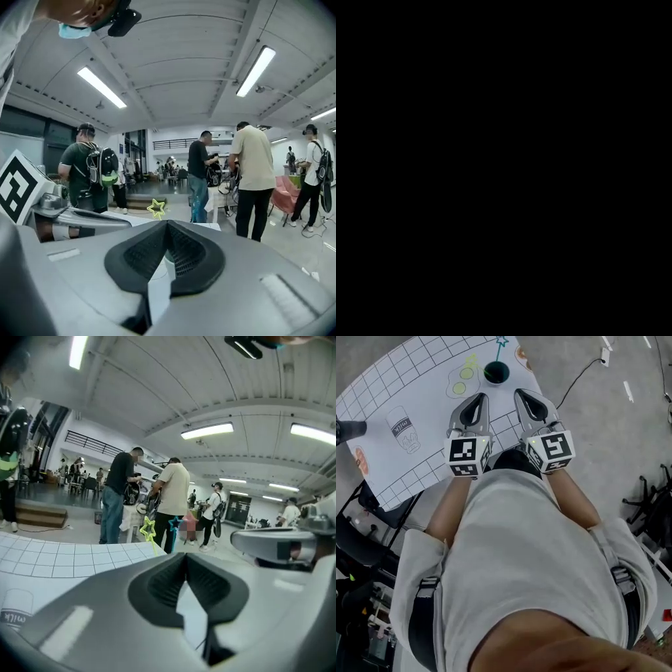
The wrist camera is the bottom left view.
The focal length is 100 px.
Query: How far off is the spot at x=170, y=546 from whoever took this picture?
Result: About 1390mm from the camera.
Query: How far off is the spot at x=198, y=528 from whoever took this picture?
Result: About 2400mm from the camera.
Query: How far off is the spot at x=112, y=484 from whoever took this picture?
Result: About 1322mm from the camera.
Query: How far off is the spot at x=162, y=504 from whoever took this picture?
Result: About 1260mm from the camera.
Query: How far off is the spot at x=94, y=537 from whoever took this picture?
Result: About 1638mm from the camera.
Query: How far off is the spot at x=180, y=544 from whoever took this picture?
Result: About 2236mm from the camera.
